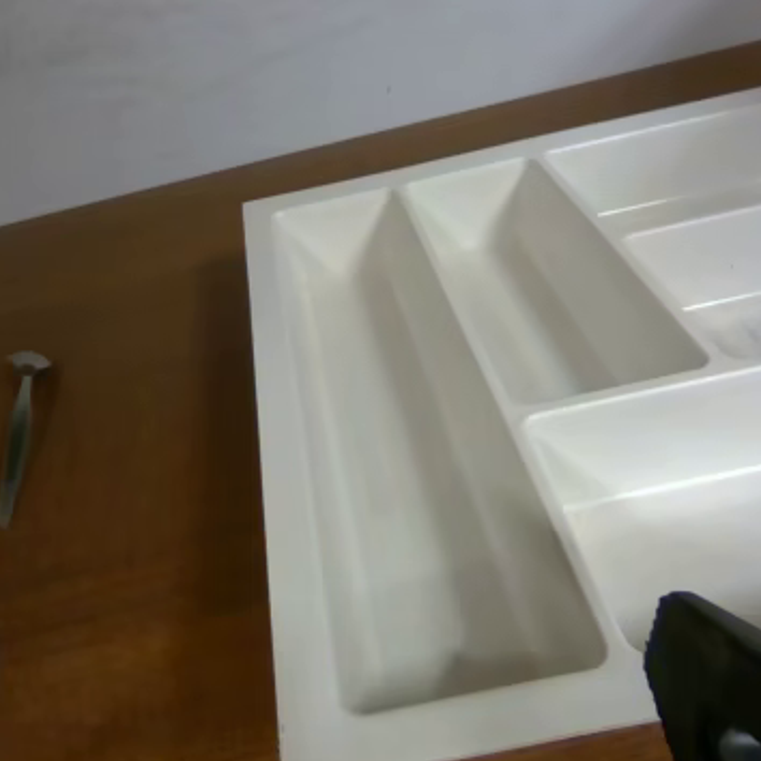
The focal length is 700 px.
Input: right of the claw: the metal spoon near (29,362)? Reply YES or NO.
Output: NO
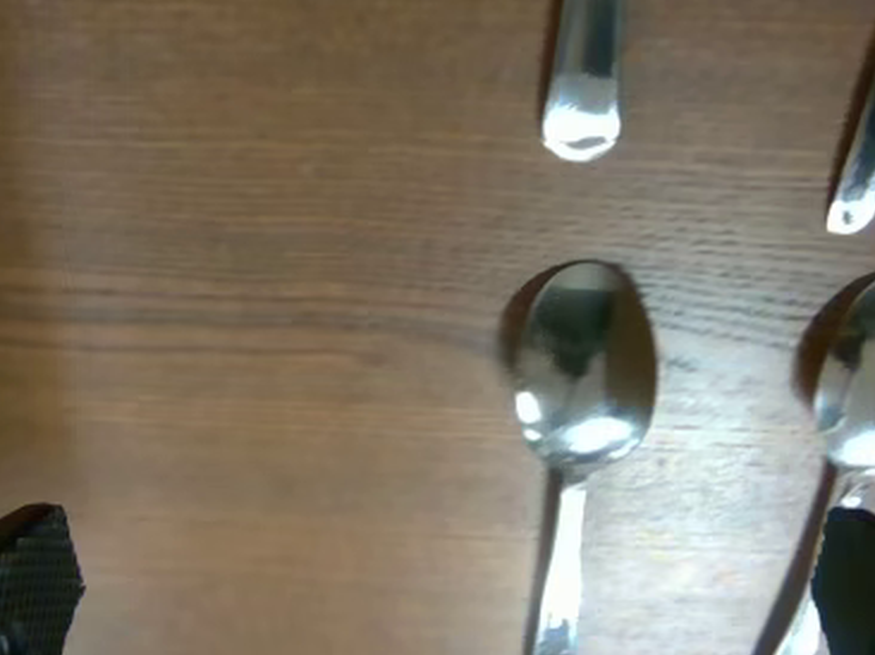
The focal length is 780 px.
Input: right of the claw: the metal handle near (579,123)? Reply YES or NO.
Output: YES
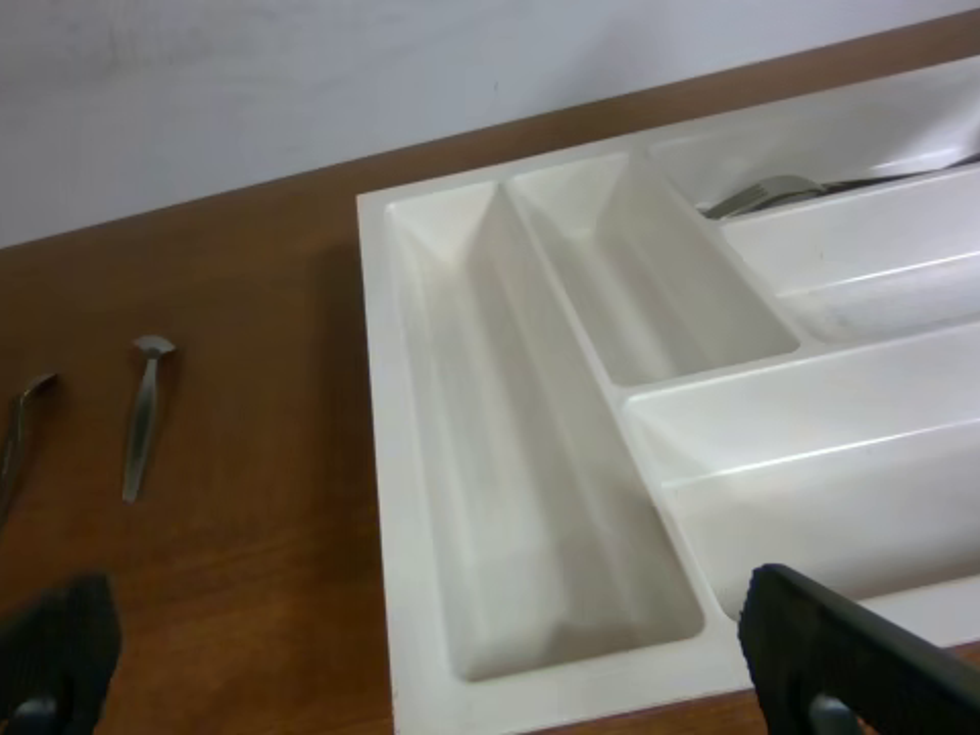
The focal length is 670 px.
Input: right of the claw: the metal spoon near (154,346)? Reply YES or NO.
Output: NO
